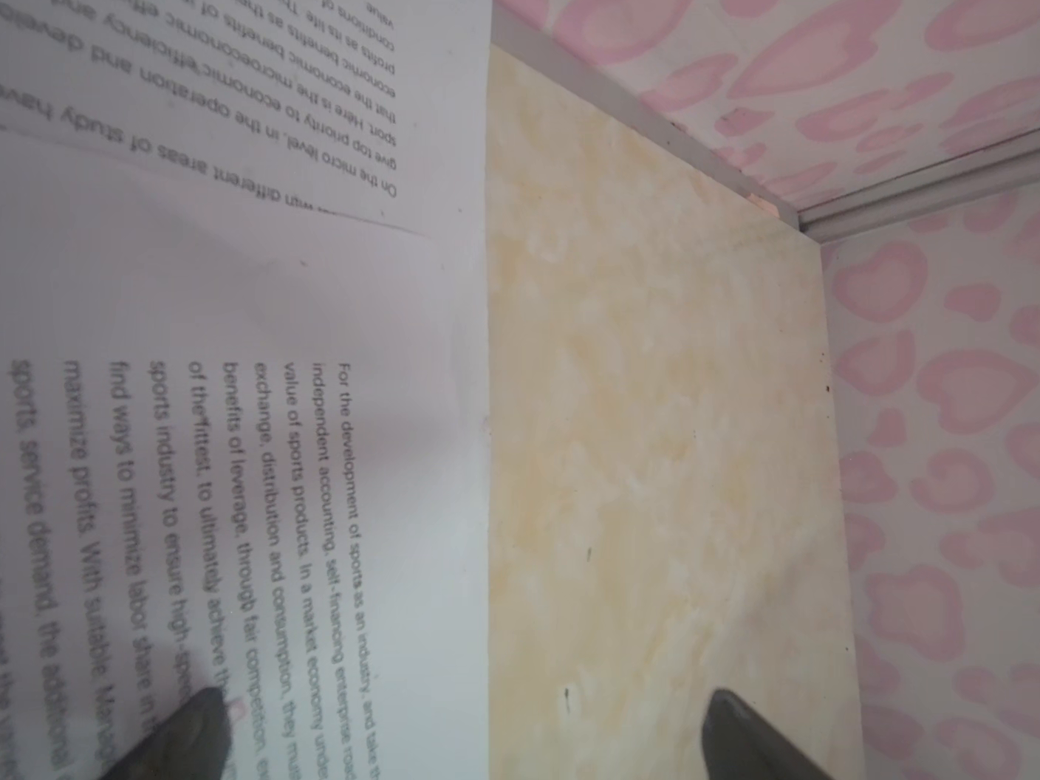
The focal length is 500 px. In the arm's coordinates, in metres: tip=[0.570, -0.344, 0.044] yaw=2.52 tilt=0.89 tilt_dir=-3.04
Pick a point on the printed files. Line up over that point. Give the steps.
Printed files: at (154, 377)
Going straight down, the gripper lands at: (374, 679)
Gap right in the picture: about -0.046 m
Gap up in the picture: about 0.061 m
Picture right, in the arm's axes = (cos(yaw), sin(yaw)) = (cos(2.52), sin(2.52)) = (-0.813, 0.582)
Picture up, in the arm's axes = (-sin(yaw), cos(yaw)) = (-0.582, -0.813)
Move = gap right * picture right + gap up * picture up = -0.046 * (-0.813, 0.582) + 0.061 * (-0.582, -0.813) = (0.002, -0.076) m
Goal = tip + move = (0.570, -0.344) + (0.002, -0.076) = (0.572, -0.420) m
Length of the move = sqrt(0.002^2 + (-0.076)^2) = 0.076 m
Lined up already (within 0.02 m)? 0.076 >= 0.02, so no
